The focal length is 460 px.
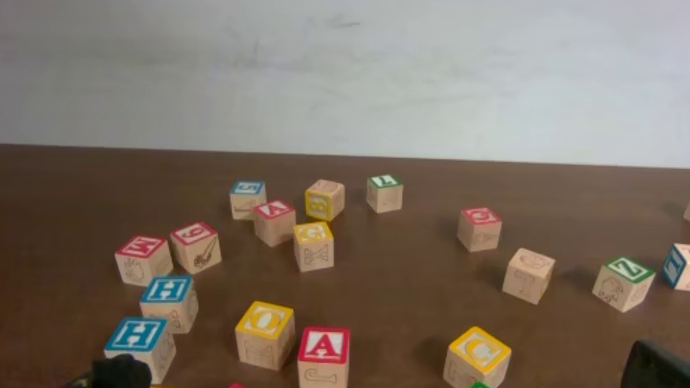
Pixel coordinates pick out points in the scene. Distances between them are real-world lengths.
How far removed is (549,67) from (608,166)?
0.561 ft

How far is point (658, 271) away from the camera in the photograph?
401 millimetres

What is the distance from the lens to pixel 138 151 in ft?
2.107

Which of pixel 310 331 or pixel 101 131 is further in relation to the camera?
pixel 101 131

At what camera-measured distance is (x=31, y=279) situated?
1.290ft

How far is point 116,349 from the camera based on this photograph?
0.283 m

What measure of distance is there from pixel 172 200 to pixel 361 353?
1.004 feet

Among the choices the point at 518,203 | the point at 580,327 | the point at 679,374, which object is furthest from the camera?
the point at 518,203

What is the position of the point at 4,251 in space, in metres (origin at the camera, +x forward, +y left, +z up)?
(0.431, 0.312, -0.054)

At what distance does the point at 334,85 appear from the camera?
0.591 m

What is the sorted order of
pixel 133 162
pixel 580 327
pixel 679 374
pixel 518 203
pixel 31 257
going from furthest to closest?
pixel 133 162, pixel 518 203, pixel 31 257, pixel 580 327, pixel 679 374

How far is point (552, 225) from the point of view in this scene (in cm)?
47.5

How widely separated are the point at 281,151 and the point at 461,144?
0.248 meters

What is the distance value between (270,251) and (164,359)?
15.0 cm

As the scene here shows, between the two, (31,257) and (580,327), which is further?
(31,257)

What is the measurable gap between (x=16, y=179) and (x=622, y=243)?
2.264 feet

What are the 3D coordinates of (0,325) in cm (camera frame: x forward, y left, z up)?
(34.6, 25.6, -9.9)

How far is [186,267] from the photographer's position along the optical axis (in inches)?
15.67

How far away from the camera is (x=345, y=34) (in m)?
0.561

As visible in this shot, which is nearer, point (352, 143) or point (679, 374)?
point (679, 374)

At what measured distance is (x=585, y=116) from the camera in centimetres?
58.5

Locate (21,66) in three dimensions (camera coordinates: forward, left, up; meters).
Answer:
(0.610, 0.413, 0.163)

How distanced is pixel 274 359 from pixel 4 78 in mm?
570
